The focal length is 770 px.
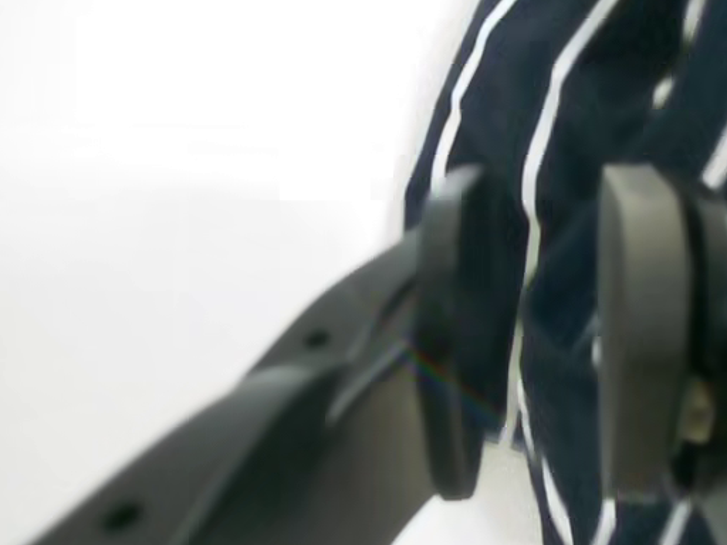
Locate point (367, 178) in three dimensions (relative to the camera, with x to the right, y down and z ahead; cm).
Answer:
(0.2, -2.5, 21.1)

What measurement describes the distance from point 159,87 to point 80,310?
62 mm

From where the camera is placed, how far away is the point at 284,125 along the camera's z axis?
21.5 centimetres

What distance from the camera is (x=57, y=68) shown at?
0.228 m

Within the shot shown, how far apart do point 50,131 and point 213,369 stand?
0.076m

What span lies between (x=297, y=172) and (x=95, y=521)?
6.07 inches

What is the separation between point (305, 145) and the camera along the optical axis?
0.703ft

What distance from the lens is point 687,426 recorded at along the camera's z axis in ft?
0.289

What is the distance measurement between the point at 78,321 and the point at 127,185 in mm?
38

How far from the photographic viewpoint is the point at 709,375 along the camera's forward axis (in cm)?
8.4

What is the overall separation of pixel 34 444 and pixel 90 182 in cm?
7.1

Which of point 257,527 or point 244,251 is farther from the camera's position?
point 244,251

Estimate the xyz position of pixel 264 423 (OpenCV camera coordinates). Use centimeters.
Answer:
(-0.8, 1.4, 7.5)

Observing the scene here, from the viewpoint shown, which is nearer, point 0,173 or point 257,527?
point 257,527

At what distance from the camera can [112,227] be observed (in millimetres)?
226

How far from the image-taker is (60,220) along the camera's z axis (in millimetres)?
230

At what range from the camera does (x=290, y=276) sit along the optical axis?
0.709 ft

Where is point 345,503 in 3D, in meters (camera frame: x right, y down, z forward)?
(-0.001, 0.024, 0.083)

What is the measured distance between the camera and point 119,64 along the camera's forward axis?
0.225m

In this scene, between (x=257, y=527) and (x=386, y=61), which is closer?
(x=257, y=527)
